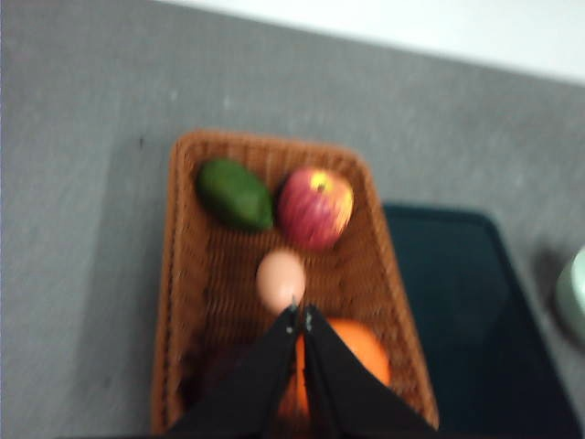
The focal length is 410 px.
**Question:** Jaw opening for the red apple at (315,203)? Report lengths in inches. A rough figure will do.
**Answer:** Approx. 3 in

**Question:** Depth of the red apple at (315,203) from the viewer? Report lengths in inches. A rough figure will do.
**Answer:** Approx. 14 in

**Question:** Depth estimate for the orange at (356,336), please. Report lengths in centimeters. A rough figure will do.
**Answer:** Approx. 32 cm

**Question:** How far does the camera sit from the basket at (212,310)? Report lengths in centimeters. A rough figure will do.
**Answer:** Approx. 36 cm

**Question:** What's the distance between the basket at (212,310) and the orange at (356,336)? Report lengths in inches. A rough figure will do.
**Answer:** Approx. 5 in

